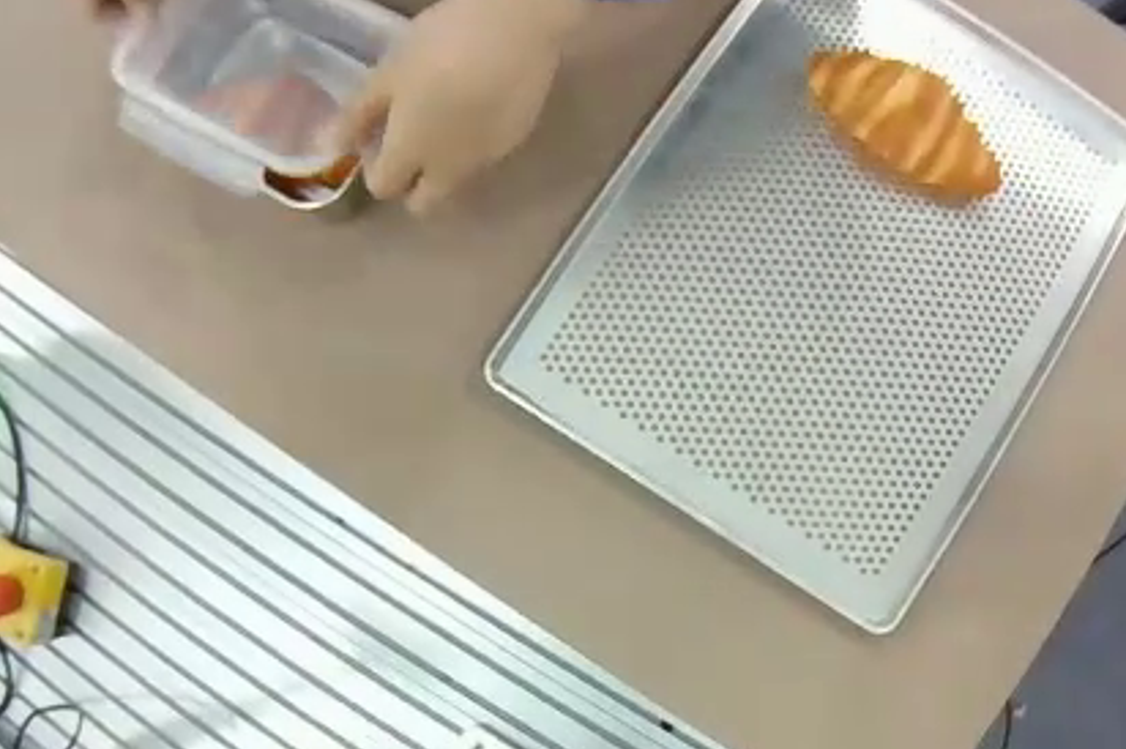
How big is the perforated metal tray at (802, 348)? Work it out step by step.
Actual size ≈ 30.6 cm
Edges: (638, 141), (1031, 395)
Apparent size = sqrt((1031 - 638)^2 + (395 - 141)^2) = 468 px
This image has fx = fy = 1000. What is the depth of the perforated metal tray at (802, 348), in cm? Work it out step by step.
Distance = focal length * actual size / apparent size = 1000 * 30.6 / 468 = 65.4 cm
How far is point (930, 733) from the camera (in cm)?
61.8
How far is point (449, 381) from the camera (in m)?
0.628
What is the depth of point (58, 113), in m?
0.641
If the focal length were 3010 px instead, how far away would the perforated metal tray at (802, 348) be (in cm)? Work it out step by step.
Distance = focal length * actual size / apparent size = 3010 * 30.6 / 468 = 196.8 cm
